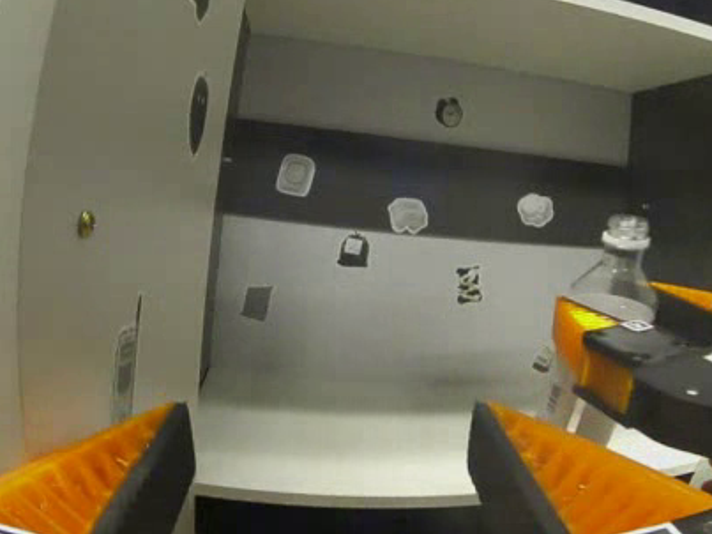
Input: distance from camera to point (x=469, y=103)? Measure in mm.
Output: 631 mm
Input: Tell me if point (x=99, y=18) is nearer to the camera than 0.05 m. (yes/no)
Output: no
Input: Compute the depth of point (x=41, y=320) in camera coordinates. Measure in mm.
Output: 113 mm
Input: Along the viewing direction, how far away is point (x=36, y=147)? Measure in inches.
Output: 3.9 in
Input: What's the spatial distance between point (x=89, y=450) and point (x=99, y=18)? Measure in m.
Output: 0.119 m
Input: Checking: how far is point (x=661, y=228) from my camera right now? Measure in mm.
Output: 591 mm
